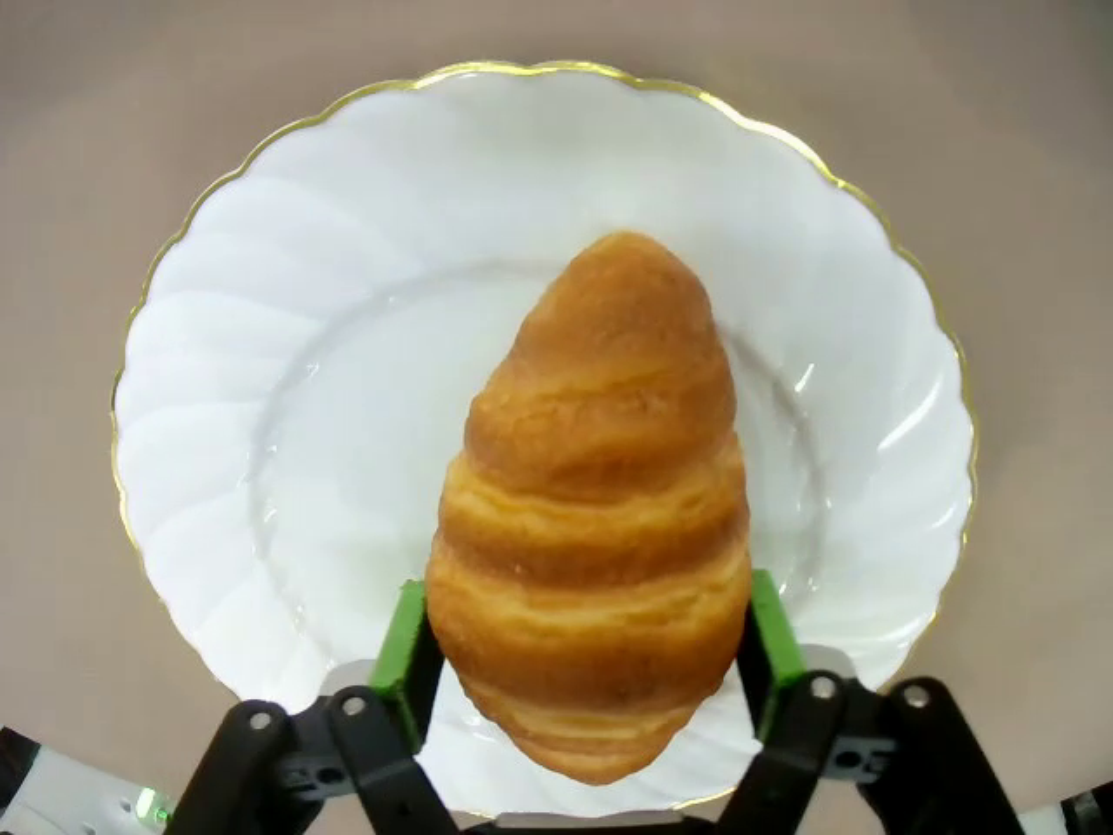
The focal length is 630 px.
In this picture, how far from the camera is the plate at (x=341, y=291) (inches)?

5

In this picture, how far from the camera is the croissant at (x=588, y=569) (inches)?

4

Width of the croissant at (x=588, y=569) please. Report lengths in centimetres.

6

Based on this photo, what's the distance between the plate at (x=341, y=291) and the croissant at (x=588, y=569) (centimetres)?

7

